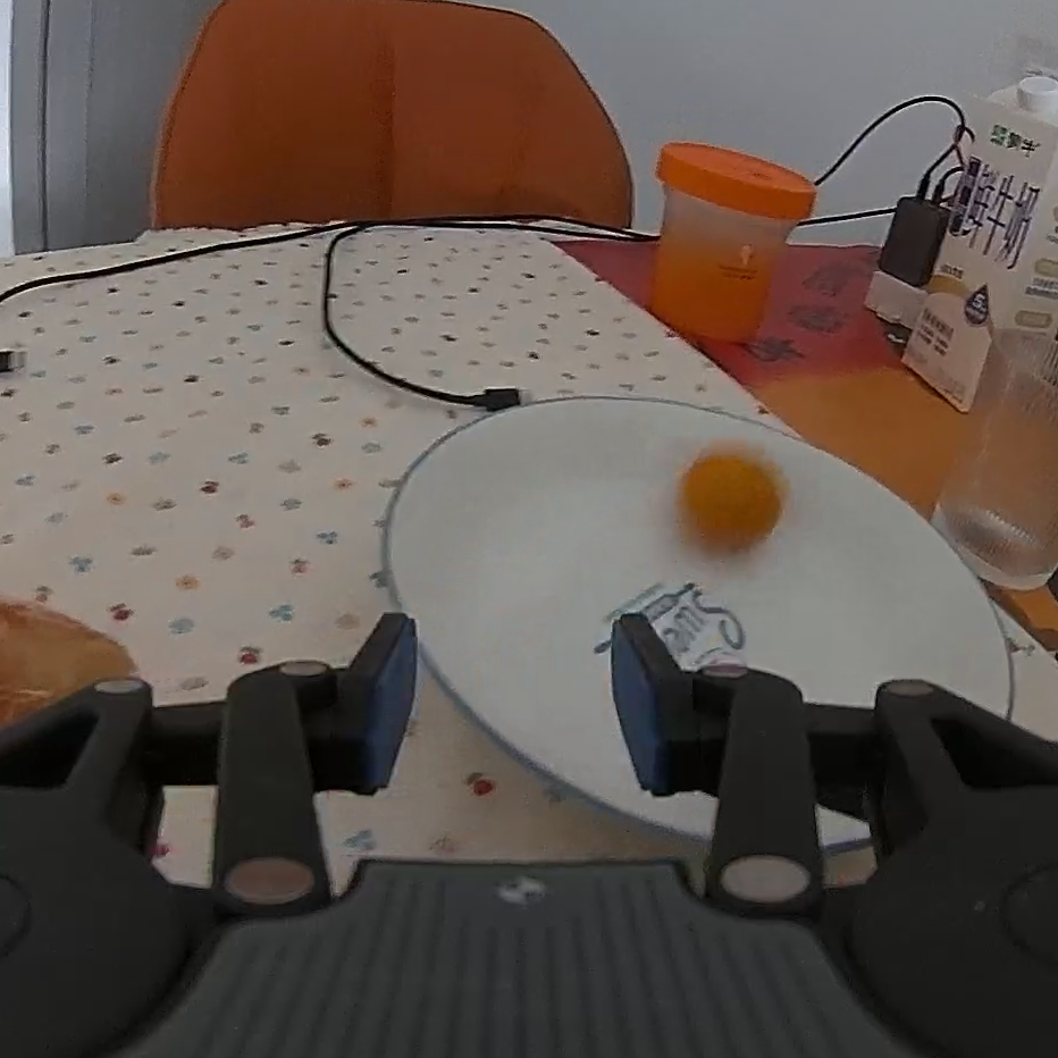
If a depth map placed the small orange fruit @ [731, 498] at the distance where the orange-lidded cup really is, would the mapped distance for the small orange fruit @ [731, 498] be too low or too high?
too high
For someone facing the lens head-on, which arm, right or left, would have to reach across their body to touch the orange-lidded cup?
right
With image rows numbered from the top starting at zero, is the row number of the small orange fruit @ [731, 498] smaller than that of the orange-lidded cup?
no
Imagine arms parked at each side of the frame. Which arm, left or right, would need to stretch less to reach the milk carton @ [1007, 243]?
right
